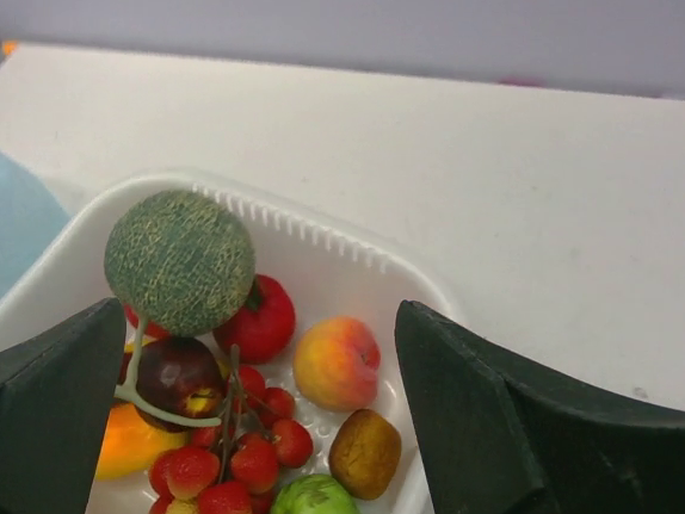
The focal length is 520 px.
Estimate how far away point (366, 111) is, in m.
0.683
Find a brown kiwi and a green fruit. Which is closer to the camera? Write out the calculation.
Brown kiwi: at (365, 451), depth ≈ 40.8 cm
Green fruit: at (313, 506), depth ≈ 36.8 cm
Compare the depths: 36.8 < 40.8
Answer: green fruit
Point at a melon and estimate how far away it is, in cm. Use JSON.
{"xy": [180, 262], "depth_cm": 37.8}
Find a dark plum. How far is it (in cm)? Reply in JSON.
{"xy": [173, 378], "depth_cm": 40.7}
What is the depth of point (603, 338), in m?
0.478
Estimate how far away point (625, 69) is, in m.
0.623
